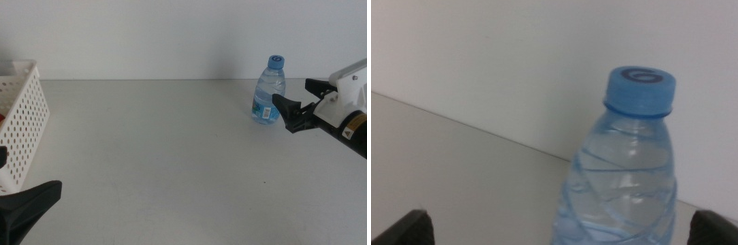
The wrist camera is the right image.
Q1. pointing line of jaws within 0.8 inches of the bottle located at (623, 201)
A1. nope

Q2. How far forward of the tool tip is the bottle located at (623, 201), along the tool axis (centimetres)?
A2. 7.7

